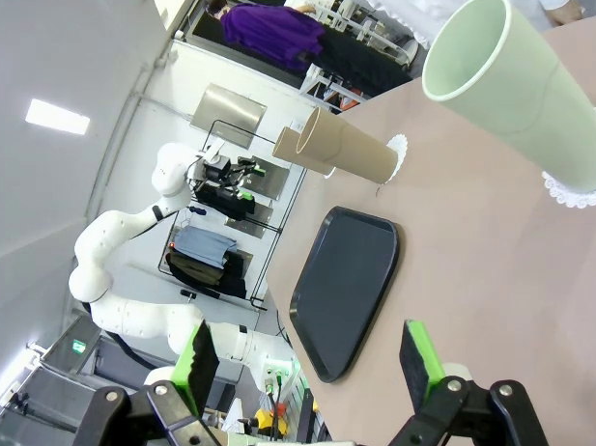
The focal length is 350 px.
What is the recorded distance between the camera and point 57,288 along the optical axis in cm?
342.5

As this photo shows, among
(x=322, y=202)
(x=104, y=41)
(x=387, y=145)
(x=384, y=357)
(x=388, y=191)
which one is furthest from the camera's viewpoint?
(x=104, y=41)

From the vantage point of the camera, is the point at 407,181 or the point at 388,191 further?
the point at 388,191

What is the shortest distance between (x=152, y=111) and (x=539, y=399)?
4.500m

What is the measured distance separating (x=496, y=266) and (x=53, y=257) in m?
3.824

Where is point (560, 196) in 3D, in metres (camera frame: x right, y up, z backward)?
(0.223, 0.024, -0.239)

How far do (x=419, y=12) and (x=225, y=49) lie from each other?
13.487ft

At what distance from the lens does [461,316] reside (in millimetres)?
310

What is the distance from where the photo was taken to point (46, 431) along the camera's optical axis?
2.540 meters

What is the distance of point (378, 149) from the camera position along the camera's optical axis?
1.826ft

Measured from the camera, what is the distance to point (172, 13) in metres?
3.705

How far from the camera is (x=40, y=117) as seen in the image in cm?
205.7

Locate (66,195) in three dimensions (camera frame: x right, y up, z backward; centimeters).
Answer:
(-230.2, 28.8, -295.7)

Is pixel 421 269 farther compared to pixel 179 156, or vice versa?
pixel 179 156

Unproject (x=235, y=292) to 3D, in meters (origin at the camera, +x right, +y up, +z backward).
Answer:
(-0.775, -0.859, -4.219)

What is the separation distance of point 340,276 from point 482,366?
36.5 cm

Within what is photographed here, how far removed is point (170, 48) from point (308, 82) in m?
2.056

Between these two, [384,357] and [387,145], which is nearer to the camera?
[384,357]

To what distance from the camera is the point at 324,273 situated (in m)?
0.689

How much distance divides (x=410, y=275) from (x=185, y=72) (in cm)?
436.0

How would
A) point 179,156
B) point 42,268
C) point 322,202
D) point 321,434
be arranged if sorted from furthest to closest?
point 42,268
point 179,156
point 322,202
point 321,434

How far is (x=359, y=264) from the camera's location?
55.5 cm

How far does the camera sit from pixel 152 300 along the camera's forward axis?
4093 millimetres
